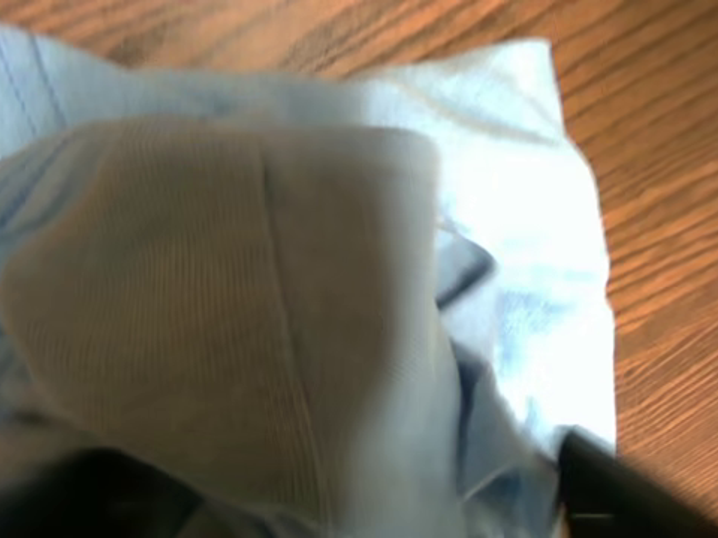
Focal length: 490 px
### How far do you reckon the light blue T-shirt at pixel column 510, row 224 is from the spot at column 649, row 23 in cm? Answer in a sentence.
The straight-line distance between the light blue T-shirt at pixel column 510, row 224 and the spot at column 649, row 23 is 9.9 centimetres.

### What is the distance between the camera and the light blue T-shirt at pixel column 510, row 224 in cm? Answer in a sentence.
The z-distance from the camera to the light blue T-shirt at pixel column 510, row 224 is 15.7 centimetres.

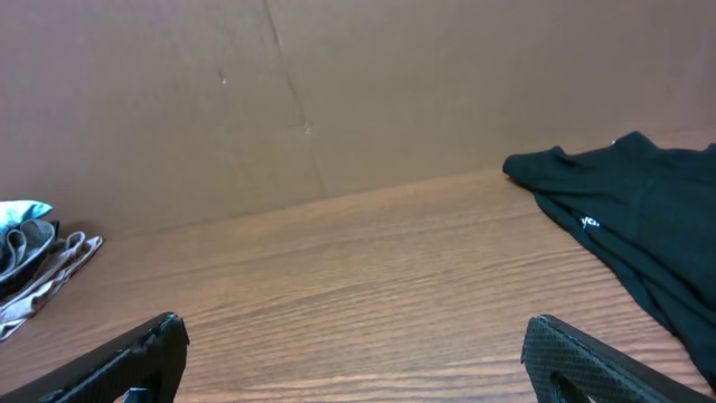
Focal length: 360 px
### How far do you reckon the spot at column 237, row 349 is from the spot at column 660, row 161 in cm? Answer in a sentence.
The straight-line distance between the spot at column 237, row 349 and the spot at column 660, row 161 is 55.3 centimetres.

### What is the distance between the camera and the plain brown wall at pixel column 337, row 90 in cm? Answer in a sentence.
The z-distance from the camera to the plain brown wall at pixel column 337, row 90 is 56.3 centimetres.

